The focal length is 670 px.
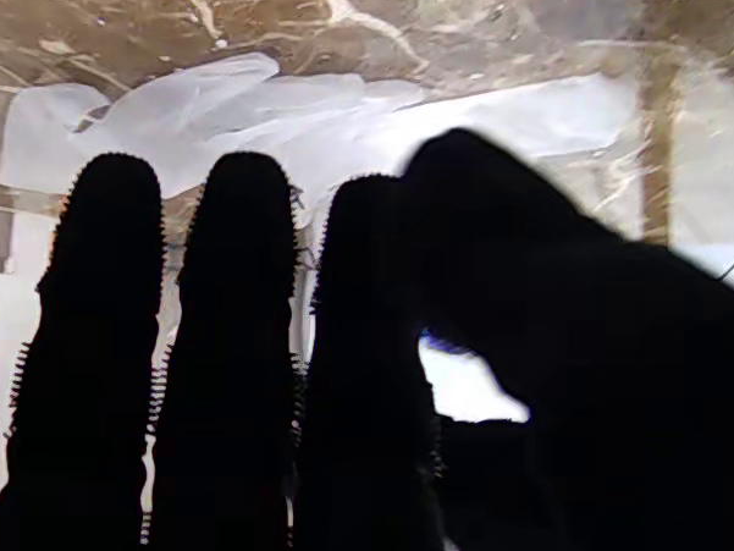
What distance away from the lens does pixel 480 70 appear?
11.77 inches

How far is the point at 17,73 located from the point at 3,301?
45.9 centimetres

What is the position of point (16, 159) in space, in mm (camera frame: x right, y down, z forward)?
(-193, -66, 339)

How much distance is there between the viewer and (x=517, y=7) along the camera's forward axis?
0.247 m

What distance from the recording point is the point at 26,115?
1.009 ft

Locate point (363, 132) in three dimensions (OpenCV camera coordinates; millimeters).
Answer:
(-4, -76, 366)

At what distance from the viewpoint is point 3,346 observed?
0.644m

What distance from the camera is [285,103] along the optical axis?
297 millimetres

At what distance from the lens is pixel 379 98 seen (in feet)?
1.056

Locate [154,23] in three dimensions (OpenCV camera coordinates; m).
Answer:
(-0.077, -0.093, 0.235)

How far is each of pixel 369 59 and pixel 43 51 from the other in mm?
132

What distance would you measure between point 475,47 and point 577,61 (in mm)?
45

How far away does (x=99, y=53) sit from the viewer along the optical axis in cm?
25.4

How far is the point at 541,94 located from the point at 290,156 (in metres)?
0.135

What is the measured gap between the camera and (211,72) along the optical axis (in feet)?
0.911

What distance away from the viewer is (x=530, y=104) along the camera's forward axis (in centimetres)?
34.2
